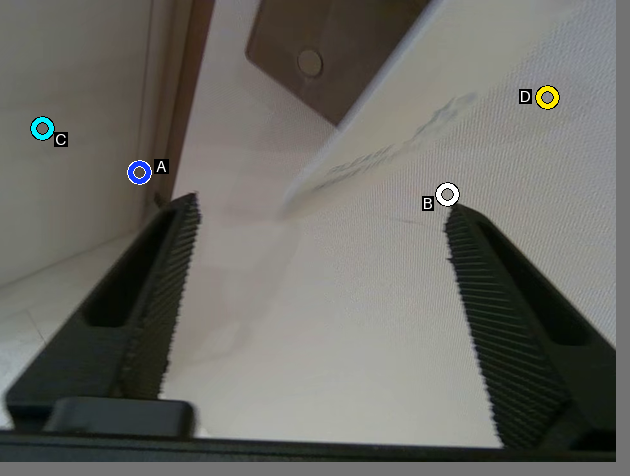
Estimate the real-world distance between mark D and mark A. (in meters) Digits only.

0.837

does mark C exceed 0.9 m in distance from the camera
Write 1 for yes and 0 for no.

0

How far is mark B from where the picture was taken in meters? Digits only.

0.215

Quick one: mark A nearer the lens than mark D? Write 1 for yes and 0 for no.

0

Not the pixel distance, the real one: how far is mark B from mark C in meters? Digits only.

0.636

